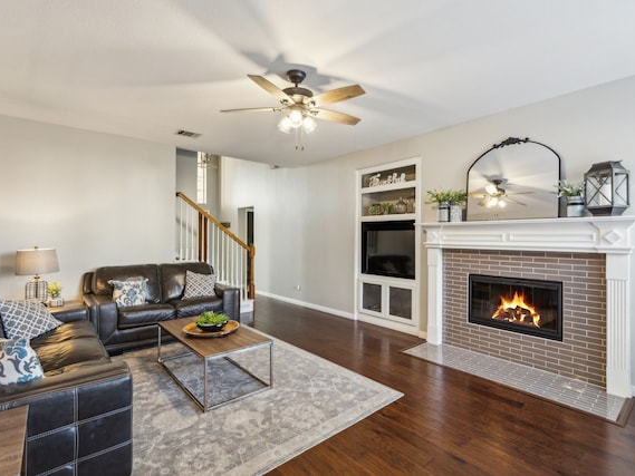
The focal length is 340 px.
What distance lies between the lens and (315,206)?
6.38 m

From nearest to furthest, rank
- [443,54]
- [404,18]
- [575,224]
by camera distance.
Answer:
[404,18] < [443,54] < [575,224]

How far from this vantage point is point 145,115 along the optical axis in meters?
4.03

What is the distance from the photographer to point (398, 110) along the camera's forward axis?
3758mm

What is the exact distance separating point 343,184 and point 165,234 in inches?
118

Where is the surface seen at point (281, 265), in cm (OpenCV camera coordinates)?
(-74, 59, 720)

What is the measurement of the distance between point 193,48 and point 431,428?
131 inches

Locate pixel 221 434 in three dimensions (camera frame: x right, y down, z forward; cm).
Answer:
(-67, 137, 240)

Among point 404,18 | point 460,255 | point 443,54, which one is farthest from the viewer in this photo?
point 460,255

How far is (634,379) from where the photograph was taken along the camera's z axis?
289cm

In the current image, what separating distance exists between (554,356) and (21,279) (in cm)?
614

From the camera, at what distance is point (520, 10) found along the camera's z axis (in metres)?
2.09

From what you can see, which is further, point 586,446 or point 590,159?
point 590,159

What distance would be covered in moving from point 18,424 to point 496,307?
4.09 metres

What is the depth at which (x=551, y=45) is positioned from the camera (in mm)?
2448

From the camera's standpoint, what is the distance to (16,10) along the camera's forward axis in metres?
2.22

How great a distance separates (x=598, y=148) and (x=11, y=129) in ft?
21.3

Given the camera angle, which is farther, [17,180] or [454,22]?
[17,180]

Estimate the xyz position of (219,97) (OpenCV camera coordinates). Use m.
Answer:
(-0.99, -1.42, 3.46)

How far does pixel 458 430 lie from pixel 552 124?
10.1 ft

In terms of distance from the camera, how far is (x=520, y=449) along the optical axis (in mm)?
2190

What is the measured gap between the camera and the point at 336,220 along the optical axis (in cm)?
594

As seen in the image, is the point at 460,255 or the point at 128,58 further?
the point at 460,255
